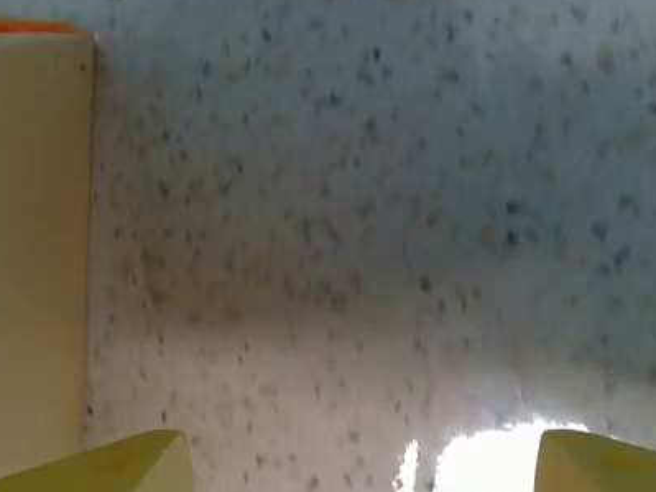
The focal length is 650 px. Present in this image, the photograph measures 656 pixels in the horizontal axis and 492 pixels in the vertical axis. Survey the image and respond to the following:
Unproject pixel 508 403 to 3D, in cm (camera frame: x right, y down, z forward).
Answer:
(3.3, 2.8, 11.6)

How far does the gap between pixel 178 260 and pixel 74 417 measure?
1.99 inches

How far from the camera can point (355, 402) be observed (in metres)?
0.128

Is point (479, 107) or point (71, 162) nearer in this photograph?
point (479, 107)

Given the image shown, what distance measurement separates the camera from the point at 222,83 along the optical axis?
0.413ft

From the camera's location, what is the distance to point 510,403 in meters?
0.116

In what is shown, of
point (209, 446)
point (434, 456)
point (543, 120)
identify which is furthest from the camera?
point (209, 446)

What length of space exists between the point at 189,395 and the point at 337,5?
88 millimetres

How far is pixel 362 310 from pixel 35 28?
9.0cm

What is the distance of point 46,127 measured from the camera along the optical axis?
0.408 feet

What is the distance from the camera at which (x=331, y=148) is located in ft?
0.392

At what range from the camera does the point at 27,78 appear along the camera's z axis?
11.6 cm

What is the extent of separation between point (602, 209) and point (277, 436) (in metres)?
0.080

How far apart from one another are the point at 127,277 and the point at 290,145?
0.167ft

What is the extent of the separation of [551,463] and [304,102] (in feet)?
0.241

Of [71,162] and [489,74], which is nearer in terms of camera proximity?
[489,74]

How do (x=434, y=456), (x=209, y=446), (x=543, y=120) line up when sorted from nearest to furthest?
(x=543, y=120)
(x=434, y=456)
(x=209, y=446)

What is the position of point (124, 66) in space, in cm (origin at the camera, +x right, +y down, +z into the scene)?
(-4.2, -3.7, 13.4)

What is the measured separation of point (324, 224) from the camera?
0.123 m

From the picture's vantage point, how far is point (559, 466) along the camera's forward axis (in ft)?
0.271

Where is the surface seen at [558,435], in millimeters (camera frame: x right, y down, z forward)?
(31, 25, 86)

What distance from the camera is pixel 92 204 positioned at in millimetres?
145

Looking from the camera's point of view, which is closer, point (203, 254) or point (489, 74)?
point (489, 74)
